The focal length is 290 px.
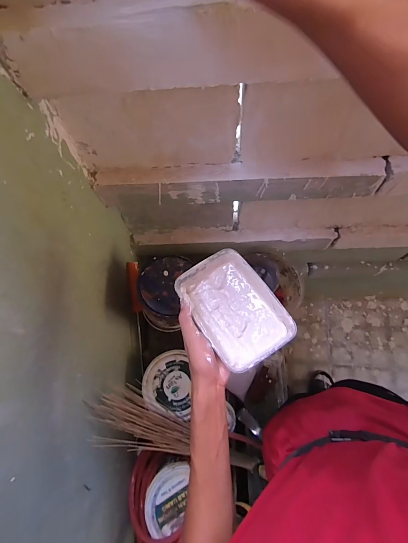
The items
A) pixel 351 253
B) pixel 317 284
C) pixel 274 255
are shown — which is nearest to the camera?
pixel 274 255

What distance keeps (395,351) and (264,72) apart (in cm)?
150.8

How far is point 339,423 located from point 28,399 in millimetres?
451

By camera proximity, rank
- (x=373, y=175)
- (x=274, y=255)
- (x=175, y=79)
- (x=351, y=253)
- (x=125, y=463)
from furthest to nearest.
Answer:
(x=351, y=253) → (x=274, y=255) → (x=125, y=463) → (x=373, y=175) → (x=175, y=79)

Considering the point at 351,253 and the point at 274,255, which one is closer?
the point at 274,255

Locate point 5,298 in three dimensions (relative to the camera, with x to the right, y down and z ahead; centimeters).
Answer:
(-23.7, 3.2, 34.6)

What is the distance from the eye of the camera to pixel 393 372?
54.89 inches

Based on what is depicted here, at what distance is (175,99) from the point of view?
0.447m

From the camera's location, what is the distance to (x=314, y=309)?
4.971 feet

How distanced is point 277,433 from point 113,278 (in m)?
0.494

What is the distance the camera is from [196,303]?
1.541ft

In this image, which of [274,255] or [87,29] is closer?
[87,29]

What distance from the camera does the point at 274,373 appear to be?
924 mm

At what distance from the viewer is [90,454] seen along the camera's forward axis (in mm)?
550

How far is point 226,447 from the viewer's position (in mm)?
394

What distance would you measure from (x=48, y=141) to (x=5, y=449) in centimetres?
42.1

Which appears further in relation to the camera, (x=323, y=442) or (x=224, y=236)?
(x=224, y=236)

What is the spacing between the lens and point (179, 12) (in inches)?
11.98

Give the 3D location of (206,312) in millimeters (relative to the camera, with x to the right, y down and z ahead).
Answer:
(5, 65, 464)

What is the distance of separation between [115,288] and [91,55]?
1.640ft

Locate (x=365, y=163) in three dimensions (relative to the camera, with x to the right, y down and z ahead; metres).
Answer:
(0.309, -0.207, 0.557)

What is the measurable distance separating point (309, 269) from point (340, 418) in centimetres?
70.4

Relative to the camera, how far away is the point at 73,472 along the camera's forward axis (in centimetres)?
48.5
